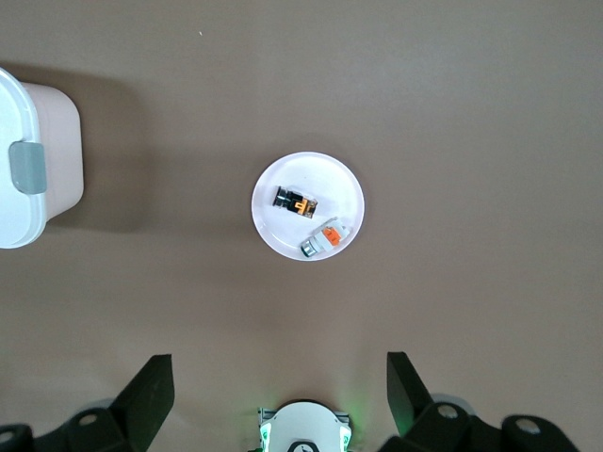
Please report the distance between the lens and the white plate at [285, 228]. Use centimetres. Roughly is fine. 62 cm
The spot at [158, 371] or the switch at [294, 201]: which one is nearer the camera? the spot at [158, 371]
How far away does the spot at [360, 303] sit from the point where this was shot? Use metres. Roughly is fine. 0.67 m
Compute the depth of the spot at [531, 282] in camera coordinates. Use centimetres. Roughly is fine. 64 cm
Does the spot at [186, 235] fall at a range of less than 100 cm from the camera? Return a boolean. true
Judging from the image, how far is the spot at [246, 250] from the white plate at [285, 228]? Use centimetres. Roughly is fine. 8 cm
